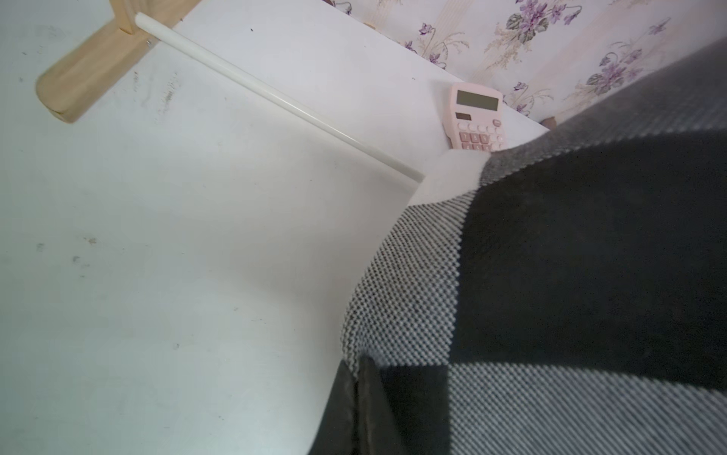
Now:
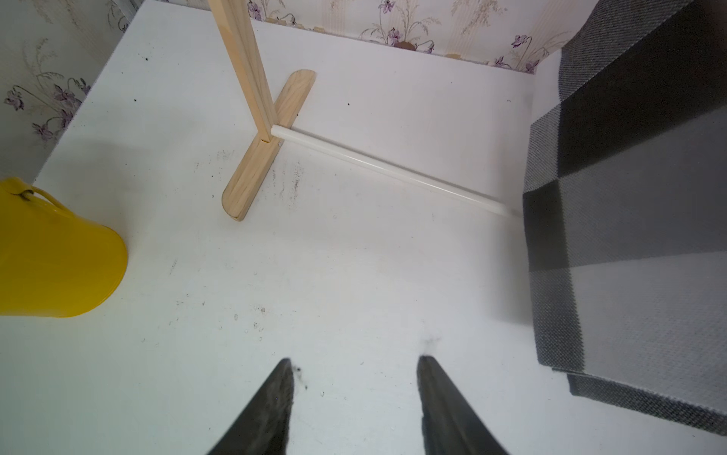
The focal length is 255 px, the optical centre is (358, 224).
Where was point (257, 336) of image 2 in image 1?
[76, 274]
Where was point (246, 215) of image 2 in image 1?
[82, 115]
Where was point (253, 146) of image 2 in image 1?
[104, 31]
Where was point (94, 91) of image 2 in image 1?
out of view
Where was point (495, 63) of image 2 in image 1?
[406, 46]
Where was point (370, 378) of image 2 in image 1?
[245, 324]
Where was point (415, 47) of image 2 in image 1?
[333, 4]
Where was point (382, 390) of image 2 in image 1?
[259, 338]
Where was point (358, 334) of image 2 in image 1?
[234, 275]
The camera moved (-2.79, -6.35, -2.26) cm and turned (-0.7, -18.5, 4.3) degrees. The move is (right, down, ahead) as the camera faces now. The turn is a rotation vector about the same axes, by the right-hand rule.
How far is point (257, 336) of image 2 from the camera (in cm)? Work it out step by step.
Same point in image 1: (76, 274)
Lens distortion: small, but non-square pixels can throw off triangulation
Depth ≈ 26.1 cm
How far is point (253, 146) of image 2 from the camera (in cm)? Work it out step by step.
Same point in image 1: (104, 31)
Lens distortion: small, but non-square pixels can throw off triangulation
Depth ≈ 32.0 cm
